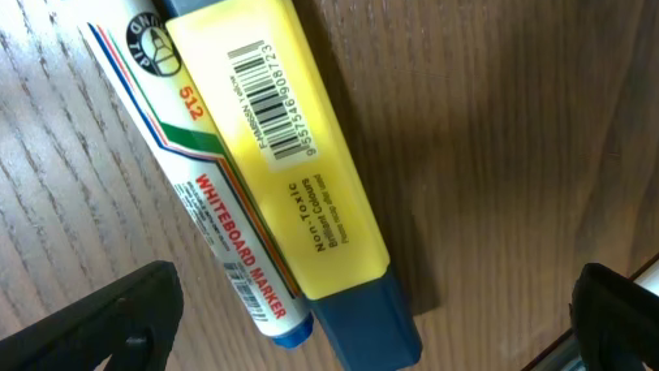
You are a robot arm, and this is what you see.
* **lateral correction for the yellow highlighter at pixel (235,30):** Left
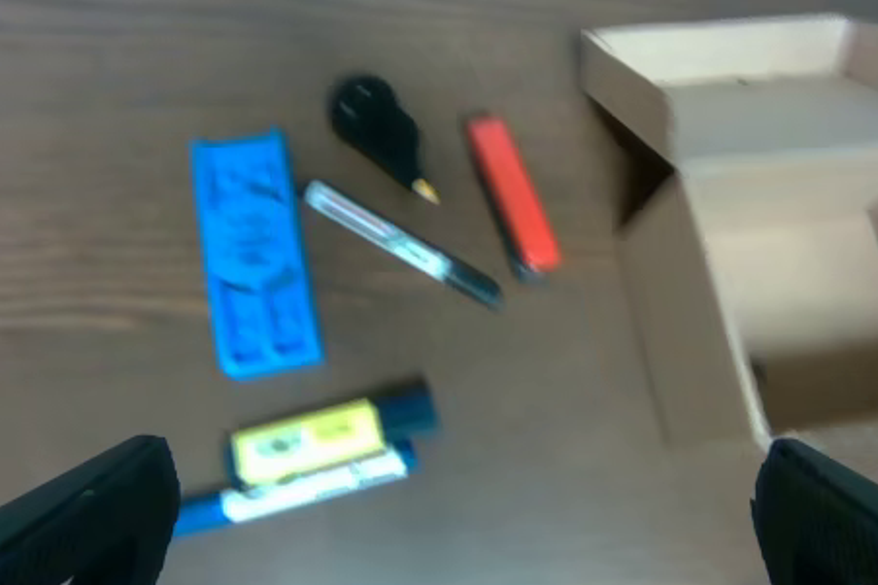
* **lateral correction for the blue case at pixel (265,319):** Left
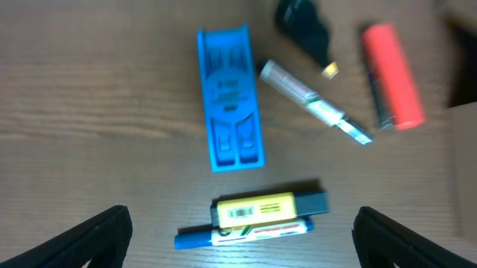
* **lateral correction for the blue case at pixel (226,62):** Left
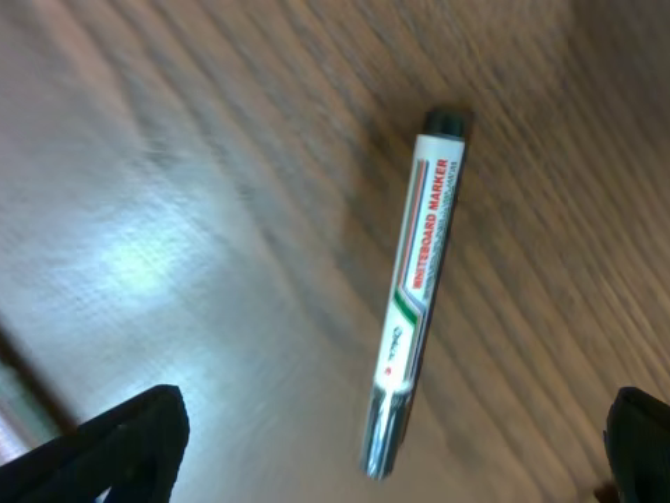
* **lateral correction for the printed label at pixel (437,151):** Right
